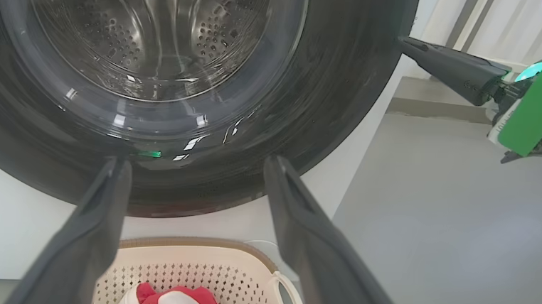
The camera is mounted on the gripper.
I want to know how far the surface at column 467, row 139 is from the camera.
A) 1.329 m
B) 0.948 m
A
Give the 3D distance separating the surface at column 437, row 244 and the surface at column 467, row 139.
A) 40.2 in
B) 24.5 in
B
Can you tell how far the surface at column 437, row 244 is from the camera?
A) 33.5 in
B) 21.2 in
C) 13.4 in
A
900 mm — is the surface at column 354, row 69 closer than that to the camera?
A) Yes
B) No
A
